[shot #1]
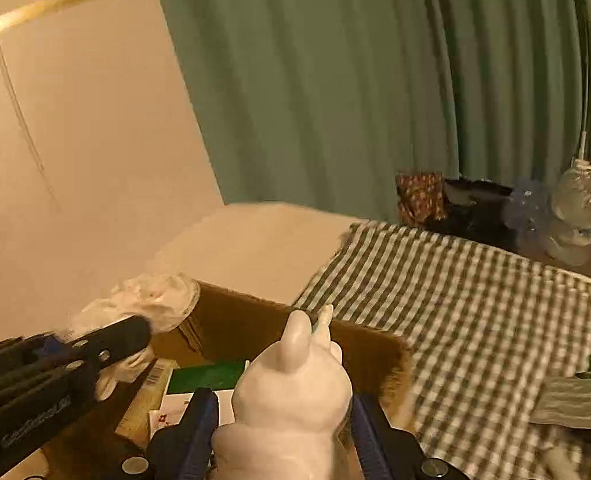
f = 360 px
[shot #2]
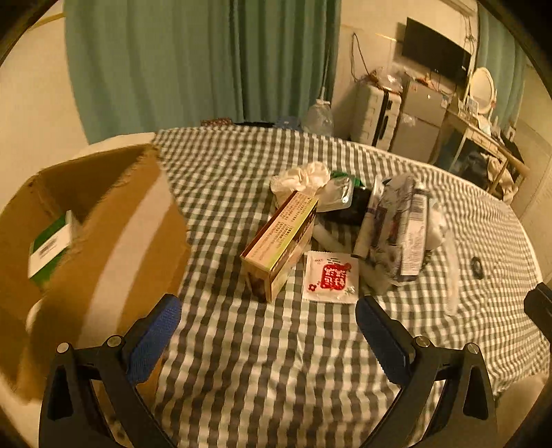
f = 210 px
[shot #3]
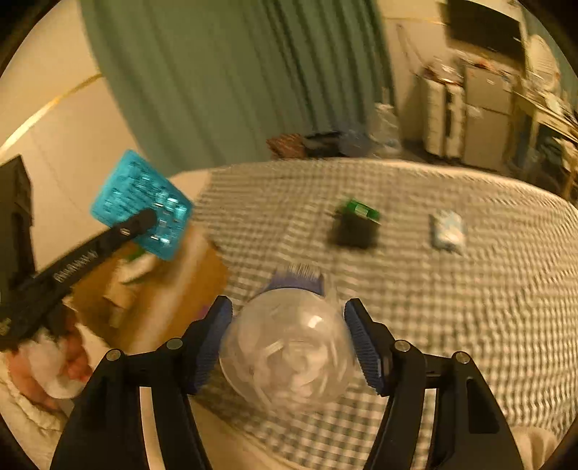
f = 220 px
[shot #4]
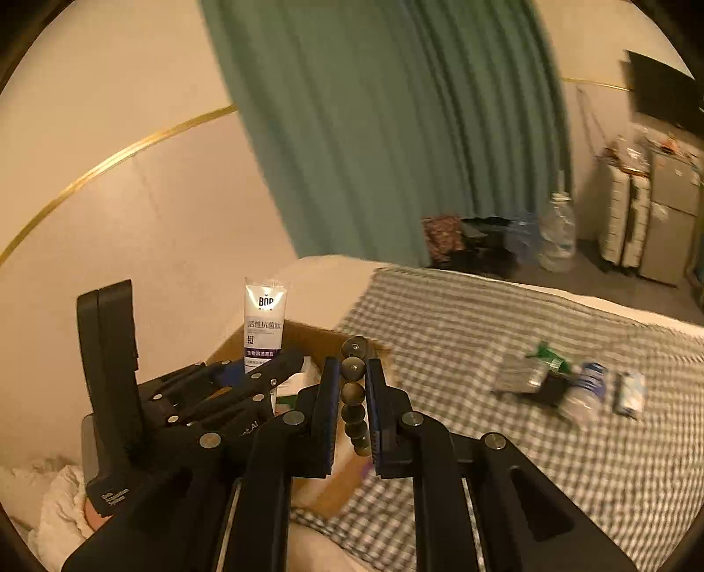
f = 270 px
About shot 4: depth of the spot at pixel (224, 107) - 576 millimeters
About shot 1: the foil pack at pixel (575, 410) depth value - 234 millimeters
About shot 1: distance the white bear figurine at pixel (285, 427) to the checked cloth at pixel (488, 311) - 392 millimeters
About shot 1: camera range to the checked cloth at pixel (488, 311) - 395 millimeters
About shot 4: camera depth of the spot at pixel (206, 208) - 620 millimeters
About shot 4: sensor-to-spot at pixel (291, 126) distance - 801 millimeters
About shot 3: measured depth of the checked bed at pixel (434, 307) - 250 millimeters
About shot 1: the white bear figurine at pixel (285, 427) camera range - 91 millimeters
